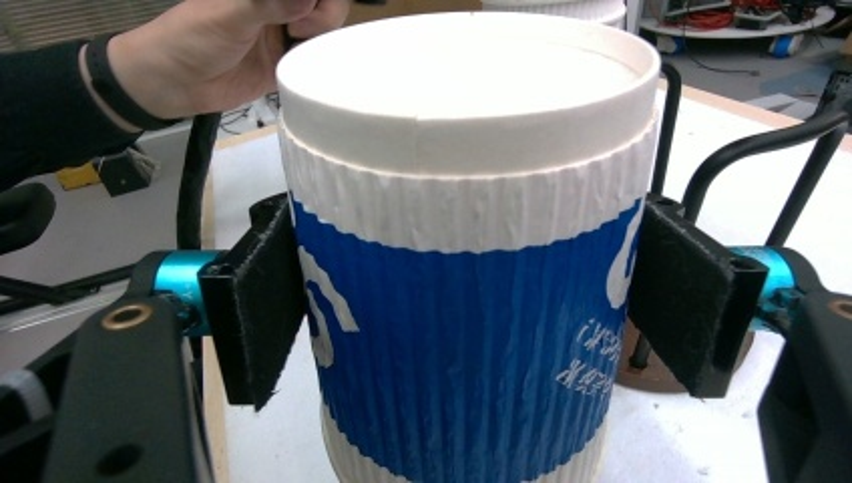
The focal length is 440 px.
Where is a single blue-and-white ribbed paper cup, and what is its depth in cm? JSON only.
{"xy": [467, 250], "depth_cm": 6.4}
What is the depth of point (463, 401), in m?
0.08
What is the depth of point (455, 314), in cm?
6.9
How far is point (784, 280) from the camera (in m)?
0.08
